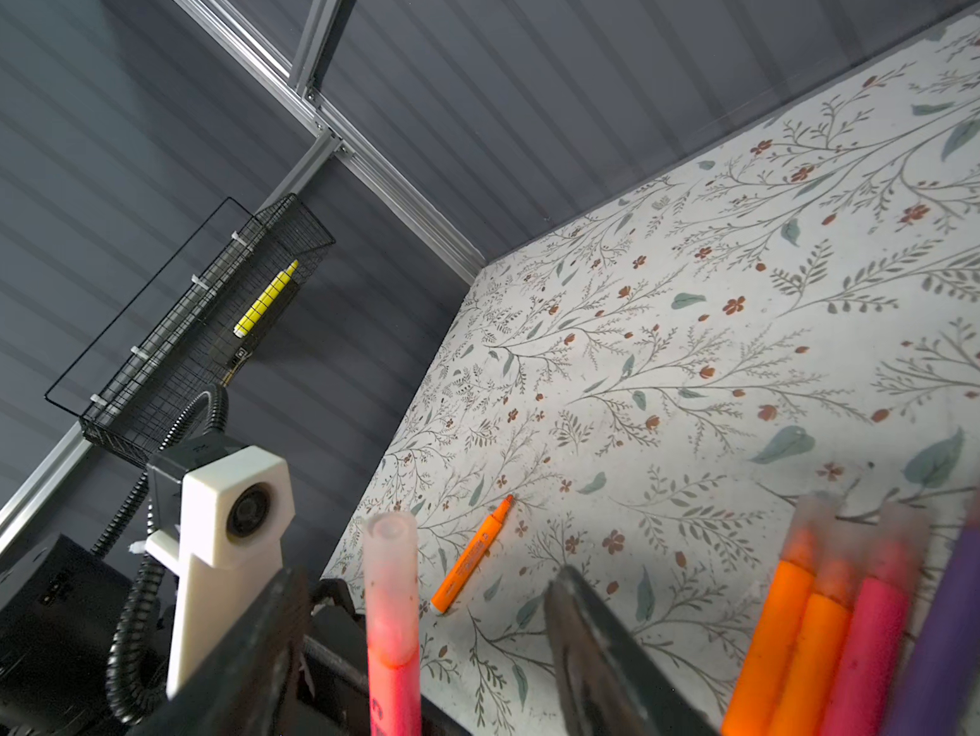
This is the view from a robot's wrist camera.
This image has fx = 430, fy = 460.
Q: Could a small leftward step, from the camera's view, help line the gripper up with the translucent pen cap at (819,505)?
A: no
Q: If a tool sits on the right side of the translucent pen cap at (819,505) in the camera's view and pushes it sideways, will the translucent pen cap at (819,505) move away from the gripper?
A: no
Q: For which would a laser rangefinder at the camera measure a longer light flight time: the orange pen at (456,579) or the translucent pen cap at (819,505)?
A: the orange pen
